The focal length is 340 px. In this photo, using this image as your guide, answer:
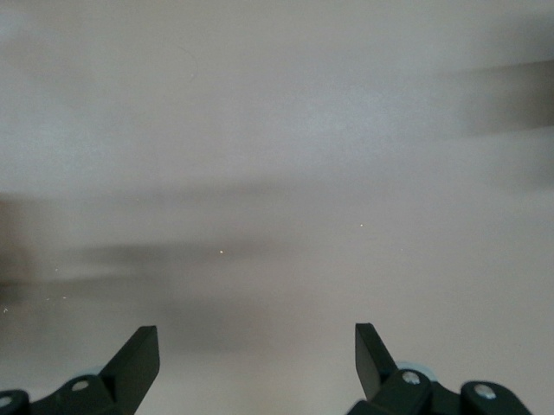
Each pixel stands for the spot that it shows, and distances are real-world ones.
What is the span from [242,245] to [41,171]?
14.87 inches

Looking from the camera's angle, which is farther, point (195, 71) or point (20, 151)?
point (20, 151)

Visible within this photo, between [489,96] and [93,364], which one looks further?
[93,364]

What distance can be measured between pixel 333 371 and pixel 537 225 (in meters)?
0.432

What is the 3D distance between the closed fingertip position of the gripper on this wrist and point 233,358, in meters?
0.514

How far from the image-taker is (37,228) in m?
0.602

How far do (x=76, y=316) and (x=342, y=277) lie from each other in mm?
501

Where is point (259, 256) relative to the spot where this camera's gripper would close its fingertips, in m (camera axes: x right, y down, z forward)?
(-0.024, 0.023, 0.423)

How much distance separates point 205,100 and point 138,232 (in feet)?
0.848

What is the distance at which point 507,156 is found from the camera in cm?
53.5

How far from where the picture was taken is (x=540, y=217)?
54.8 centimetres

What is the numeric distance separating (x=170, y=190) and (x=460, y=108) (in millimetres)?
495

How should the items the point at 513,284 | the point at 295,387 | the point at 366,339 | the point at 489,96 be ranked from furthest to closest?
1. the point at 295,387
2. the point at 513,284
3. the point at 489,96
4. the point at 366,339

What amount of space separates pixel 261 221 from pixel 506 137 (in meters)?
0.419

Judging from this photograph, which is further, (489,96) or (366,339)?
(489,96)

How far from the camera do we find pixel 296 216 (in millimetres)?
572

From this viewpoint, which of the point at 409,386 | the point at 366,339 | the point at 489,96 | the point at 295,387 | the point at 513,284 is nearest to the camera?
the point at 409,386

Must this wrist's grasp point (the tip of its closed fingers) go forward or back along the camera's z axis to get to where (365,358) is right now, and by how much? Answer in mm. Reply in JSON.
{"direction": "back", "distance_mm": 31}

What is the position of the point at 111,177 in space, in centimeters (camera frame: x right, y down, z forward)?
(-29.2, -5.4, 57.9)

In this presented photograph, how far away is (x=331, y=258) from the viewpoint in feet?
1.904

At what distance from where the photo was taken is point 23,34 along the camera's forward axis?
0.548m

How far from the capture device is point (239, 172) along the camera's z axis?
56.5 cm

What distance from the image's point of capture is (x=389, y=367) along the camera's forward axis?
0.372 ft

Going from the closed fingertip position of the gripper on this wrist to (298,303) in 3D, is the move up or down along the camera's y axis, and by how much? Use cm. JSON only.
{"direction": "down", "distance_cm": 10.8}

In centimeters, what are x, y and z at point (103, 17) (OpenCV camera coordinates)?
(-28.4, -31.0, 53.7)

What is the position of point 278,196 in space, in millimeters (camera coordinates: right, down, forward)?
(-2, -21, 568)

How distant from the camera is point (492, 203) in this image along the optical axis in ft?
1.801
